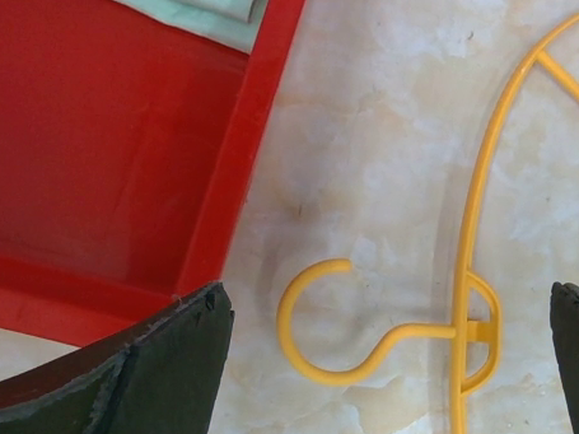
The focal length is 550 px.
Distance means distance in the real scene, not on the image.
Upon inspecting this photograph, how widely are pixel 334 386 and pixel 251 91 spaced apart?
151 millimetres

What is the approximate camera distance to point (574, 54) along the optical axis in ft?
0.984

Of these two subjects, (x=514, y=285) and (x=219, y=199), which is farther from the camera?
(x=514, y=285)

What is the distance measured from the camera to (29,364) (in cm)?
28.4

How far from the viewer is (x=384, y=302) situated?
0.930ft

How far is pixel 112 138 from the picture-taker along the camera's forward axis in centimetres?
29.5

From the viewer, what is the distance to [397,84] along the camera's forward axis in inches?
11.80

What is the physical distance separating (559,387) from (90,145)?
27.3cm

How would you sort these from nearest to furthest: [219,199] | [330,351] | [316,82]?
[219,199] → [330,351] → [316,82]

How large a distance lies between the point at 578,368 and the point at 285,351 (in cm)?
15.8

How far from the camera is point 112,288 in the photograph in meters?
0.281

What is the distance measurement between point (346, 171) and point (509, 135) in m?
0.095

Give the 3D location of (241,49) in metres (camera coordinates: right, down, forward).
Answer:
(-0.023, -0.085, 0.290)

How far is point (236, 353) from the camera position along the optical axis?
11.11 inches

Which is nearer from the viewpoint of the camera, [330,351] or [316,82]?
[330,351]

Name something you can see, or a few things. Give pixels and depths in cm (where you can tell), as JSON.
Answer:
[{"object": "red bin", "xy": [33, 112], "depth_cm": 29.7}, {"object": "yellow hanger", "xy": [480, 177]}]

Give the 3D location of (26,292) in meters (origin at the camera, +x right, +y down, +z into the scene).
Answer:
(-0.092, 0.027, 0.214)

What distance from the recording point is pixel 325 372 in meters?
0.255
